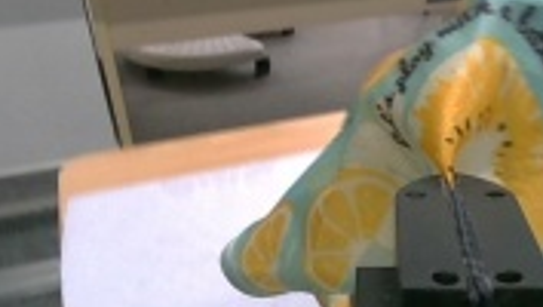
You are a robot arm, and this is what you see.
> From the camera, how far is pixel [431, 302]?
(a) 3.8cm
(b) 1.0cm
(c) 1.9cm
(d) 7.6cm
(d) 7.6cm
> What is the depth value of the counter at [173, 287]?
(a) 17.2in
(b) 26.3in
(a) 17.2in
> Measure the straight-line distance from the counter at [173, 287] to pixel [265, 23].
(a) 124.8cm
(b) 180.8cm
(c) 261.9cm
(a) 124.8cm
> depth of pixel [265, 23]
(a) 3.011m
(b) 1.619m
(b) 1.619m
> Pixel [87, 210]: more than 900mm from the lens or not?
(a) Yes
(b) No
(b) No
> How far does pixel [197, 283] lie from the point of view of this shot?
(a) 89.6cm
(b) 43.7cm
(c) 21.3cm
(b) 43.7cm
